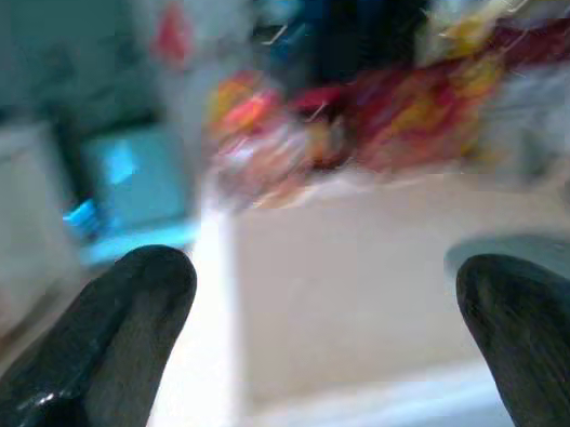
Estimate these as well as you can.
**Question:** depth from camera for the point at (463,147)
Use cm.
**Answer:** 50.0cm

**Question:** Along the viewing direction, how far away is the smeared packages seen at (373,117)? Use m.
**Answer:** 0.482m

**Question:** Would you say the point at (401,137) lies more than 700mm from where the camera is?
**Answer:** No

